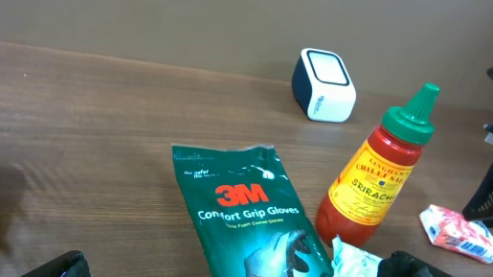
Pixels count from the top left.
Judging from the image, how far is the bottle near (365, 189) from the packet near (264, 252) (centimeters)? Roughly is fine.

approx. 11 centimeters

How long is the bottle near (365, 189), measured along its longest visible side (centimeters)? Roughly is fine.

approx. 18 centimeters

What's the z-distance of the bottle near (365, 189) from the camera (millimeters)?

approx. 295 millimeters

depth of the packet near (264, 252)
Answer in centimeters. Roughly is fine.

approx. 28 centimeters

